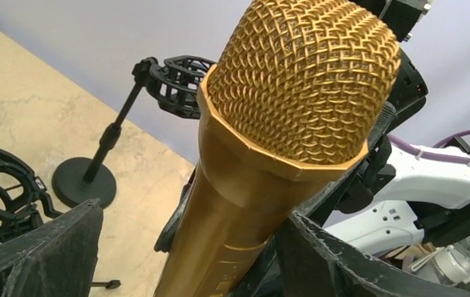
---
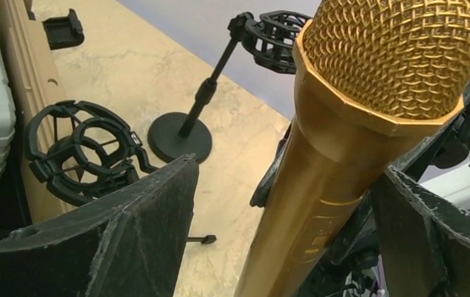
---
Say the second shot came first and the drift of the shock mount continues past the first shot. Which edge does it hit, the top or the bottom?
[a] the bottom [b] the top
[a] the bottom

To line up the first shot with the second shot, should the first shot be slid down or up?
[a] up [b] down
[a] up

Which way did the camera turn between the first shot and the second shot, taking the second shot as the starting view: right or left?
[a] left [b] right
[b] right

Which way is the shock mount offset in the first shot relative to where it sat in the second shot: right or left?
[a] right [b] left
[b] left

